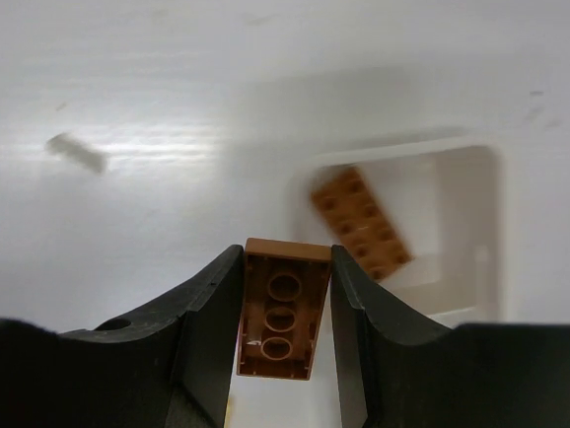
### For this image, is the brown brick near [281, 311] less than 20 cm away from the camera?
yes

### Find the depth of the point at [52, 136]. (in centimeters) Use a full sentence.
From the lens, the point at [52, 136] is about 20.5 cm away.

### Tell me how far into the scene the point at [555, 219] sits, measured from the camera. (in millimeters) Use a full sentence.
The point at [555, 219] appears at a camera distance of 234 mm.

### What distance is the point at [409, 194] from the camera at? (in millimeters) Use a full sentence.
The camera is separated from the point at [409, 194] by 221 mm.

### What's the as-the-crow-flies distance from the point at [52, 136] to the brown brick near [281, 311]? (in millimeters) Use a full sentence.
In the real scene, the point at [52, 136] and the brown brick near [281, 311] are separated by 153 mm, point to point.

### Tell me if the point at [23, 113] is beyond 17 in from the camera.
no

